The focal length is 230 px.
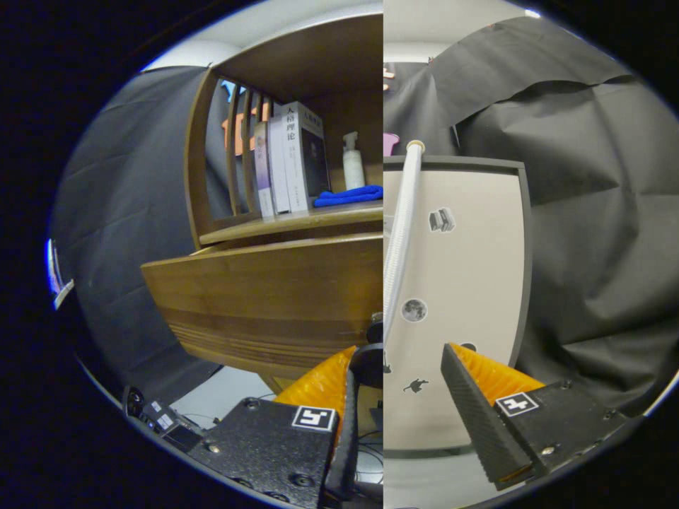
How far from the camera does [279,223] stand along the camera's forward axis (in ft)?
0.805

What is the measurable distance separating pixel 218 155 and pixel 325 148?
2.550ft

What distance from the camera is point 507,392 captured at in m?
0.059

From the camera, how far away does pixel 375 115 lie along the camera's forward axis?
464mm

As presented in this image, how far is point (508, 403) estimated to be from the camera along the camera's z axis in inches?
1.89

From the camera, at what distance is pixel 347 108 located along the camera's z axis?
47.3 cm

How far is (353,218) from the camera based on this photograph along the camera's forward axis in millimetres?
217

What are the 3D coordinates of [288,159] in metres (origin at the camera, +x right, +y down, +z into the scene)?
(-0.108, -0.207, 0.399)

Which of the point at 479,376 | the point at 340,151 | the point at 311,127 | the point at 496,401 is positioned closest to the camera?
the point at 496,401

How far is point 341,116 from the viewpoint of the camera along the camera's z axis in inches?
19.09

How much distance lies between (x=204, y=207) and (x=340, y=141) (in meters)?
0.379

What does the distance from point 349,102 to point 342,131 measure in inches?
4.18

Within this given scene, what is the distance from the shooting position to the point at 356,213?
8.48 inches

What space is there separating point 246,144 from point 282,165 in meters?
0.102

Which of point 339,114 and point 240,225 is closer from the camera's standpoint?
point 240,225

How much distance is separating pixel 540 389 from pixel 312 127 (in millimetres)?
573

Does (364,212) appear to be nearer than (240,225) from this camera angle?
Yes

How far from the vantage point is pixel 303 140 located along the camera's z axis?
39.4 centimetres

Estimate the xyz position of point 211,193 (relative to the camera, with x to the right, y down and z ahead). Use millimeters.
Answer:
(-659, -338, 958)

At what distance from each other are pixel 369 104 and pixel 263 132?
28.0cm

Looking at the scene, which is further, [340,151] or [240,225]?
[340,151]

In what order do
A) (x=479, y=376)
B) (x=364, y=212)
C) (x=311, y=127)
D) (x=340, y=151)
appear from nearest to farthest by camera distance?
(x=479, y=376) < (x=364, y=212) < (x=311, y=127) < (x=340, y=151)

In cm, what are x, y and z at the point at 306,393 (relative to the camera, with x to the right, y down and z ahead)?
(-2.0, 7.3, 8.7)
